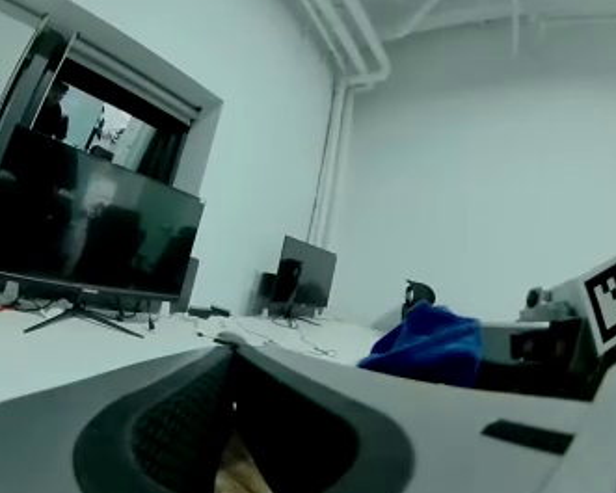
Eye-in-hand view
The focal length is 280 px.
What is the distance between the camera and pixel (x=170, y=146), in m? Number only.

1.26

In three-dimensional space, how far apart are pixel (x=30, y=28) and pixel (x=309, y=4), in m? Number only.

1.67

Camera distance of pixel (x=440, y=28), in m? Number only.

2.16

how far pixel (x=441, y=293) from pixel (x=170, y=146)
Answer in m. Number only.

1.98

